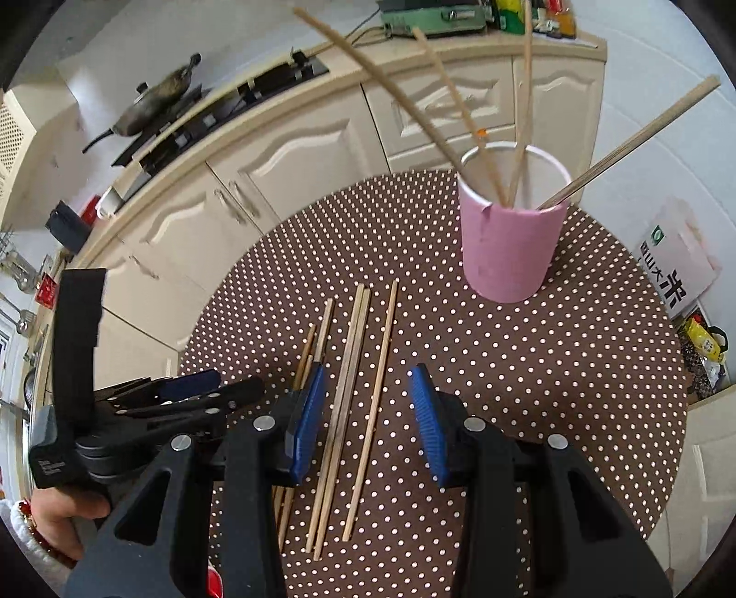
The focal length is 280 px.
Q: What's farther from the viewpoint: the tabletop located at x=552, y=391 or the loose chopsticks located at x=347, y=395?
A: loose chopsticks
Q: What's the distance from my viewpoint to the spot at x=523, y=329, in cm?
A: 20.5
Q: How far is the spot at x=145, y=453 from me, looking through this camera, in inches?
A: 3.3
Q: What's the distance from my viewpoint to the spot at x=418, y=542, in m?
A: 0.147
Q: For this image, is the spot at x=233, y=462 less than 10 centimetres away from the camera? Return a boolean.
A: true
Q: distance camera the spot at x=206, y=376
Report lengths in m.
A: 0.204
